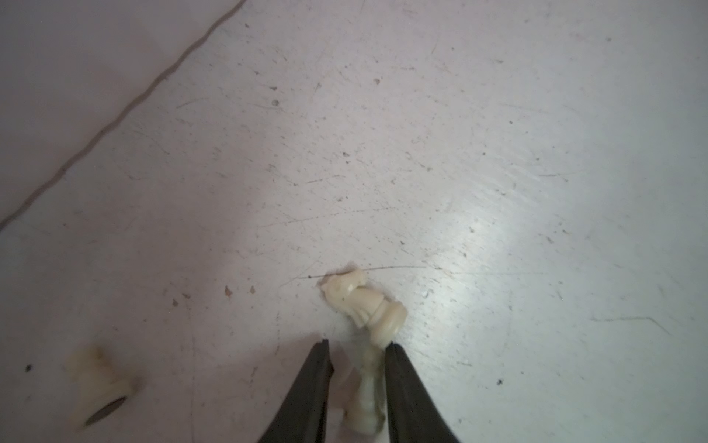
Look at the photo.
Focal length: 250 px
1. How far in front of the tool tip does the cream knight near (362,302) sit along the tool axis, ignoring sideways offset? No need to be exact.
1 centimeter
